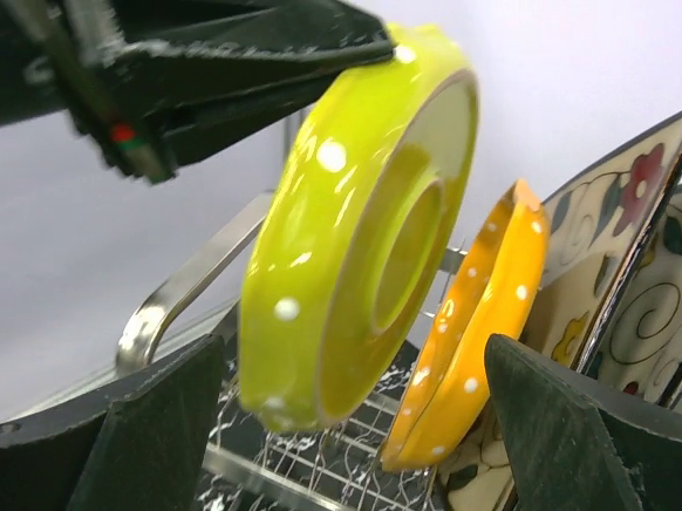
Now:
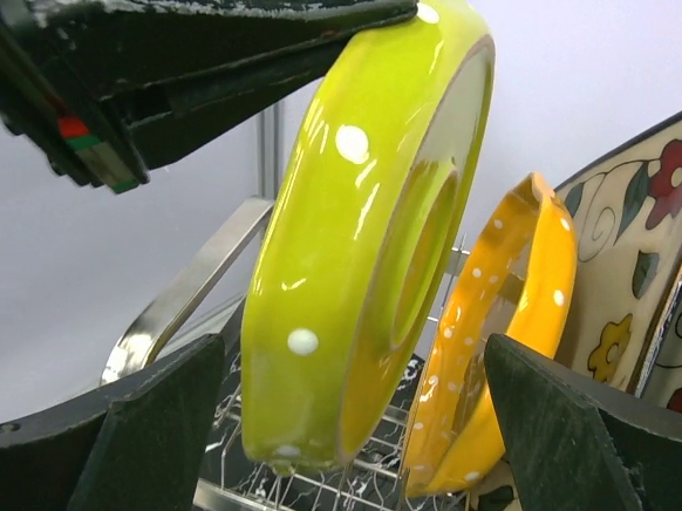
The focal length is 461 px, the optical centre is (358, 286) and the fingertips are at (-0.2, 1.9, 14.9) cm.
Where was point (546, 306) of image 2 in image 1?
[509, 299]
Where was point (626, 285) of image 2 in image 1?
[590, 286]
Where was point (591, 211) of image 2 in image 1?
[575, 218]
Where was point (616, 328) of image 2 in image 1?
[577, 324]
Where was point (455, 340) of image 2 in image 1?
[448, 335]
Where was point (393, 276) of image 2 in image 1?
[373, 266]
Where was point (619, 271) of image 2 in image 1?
[587, 273]
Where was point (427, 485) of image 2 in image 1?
[397, 456]
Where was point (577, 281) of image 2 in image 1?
[544, 280]
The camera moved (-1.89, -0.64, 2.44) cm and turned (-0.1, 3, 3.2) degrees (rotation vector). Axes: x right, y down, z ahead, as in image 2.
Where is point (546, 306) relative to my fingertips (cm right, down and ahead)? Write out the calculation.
In image 1: (509, 299)
Lens distortion: small
With the camera's turn undone = (509, 299) rotated by (0.1, -3, -3.2) degrees = (483, 290)
Parallax in x = 483 - 546 = -63 px
Pixels from centre = 483 - 358 = 125 px
Depth = (focal length * move right - pixels from centre * move ahead) / parallax = (461 * (-1.89) - 125 * 2.44) / (-63) = (-871.29 - 305) / (-63) = -1176.29 / (-63) = 18.7 cm
Right of the camera = (x - centre x) * depth / focal length = (546 - 358) * 18.7 / 461 = 7.6 cm
Down from the camera = (y - centre y) * depth / focal length = (306 - 286) * 18.7 / 461 = 0.8 cm
Offset = (right, down, depth) - fingertips = (7.6, 0.8, 18.7) - (-0.2, 1.9, 14.9) = (7.8, -1.1, 3.8) cm
Would closing now pinch that exact spot? no
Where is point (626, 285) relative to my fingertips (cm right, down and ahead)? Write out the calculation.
In image 1: (590, 286)
Lens distortion: small
With the camera's turn undone = (590, 286) rotated by (0.1, -3, -3.2) degrees = (560, 273)
Parallax in x = 560 - 626 = -66 px
Pixels from centre = 560 - 358 = 202 px
Depth = (focal length * move right - pixels from centre * move ahead) / parallax = (461 * (-1.89) - 202 * 2.44) / (-66) = (-871.29 - 492.88) / (-66) = -1364.17 / (-66) = 20.7 cm
Right of the camera = (x - centre x) * depth / focal length = (626 - 358) * 20.7 / 461 = 12.0 cm
Down from the camera = (y - centre y) * depth / focal length = (285 - 286) * 20.7 / 461 = 0.0 cm
Offset = (right, down, depth) - fingertips = (12.0, 0.0, 20.7) - (-0.2, 1.9, 14.9) = (12.2, -1.9, 5.8) cm
Would closing now pinch that exact spot? no
